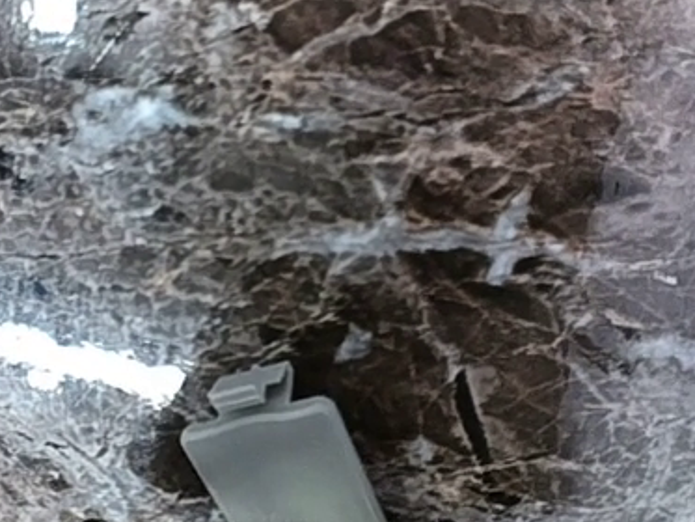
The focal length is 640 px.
Q1. From where this photo was taken, how far away is pixel <621, 34>?
A1. It's roughly 7.6 cm from the lens.

Q2. What is the depth value of pixel <77, 248>?
A2. Depth: 9.1 cm.

Q3. Estimate the camera's range to pixel <146, 172>.
A3. Its depth is about 8.7 cm.

Q4. I'm wondering how far pixel <146, 172> is from pixel <582, 226>.
A4. Just about 6.1 cm.

Q5. Based on this photo, what's the distance between pixel <621, 34> and pixel <77, 248>?
A5. 8.4 cm or so.

